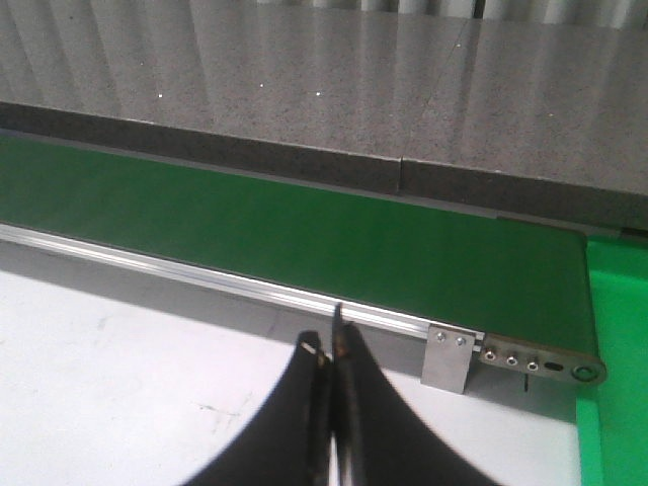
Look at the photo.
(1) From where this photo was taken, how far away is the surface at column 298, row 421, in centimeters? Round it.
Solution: Around 8 cm
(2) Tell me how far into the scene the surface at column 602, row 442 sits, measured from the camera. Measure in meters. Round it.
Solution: Around 0.37 m
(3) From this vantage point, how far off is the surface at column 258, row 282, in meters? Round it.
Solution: Around 0.41 m
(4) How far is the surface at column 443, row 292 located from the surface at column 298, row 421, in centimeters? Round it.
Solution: Around 34 cm
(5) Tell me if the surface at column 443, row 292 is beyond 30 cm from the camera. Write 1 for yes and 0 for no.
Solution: 1
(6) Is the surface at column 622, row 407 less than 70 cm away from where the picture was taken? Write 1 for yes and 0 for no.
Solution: 1
